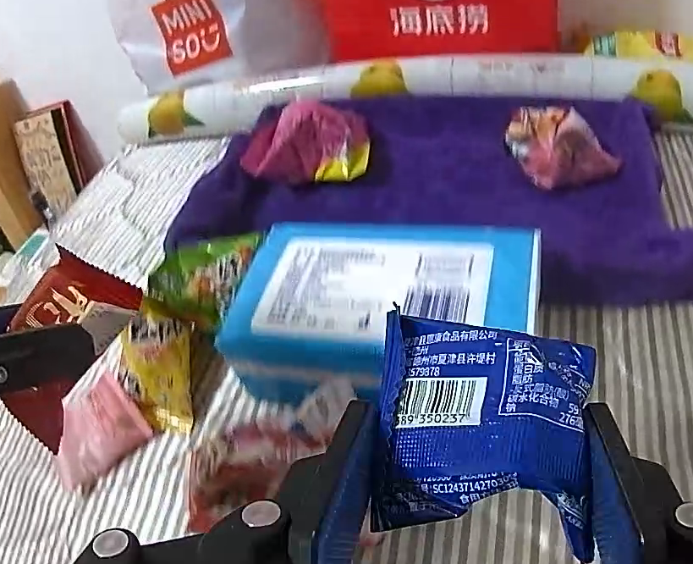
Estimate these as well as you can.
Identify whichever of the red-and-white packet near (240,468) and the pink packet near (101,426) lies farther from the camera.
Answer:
The pink packet.
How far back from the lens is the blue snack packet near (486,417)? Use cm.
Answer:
10.0 cm.
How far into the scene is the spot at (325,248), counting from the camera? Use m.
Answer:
0.283 m.
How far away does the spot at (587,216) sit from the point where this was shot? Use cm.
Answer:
33.4 cm.
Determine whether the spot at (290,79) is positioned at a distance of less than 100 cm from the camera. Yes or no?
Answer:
Yes.
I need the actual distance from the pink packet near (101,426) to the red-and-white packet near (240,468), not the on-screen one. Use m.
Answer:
0.112 m.
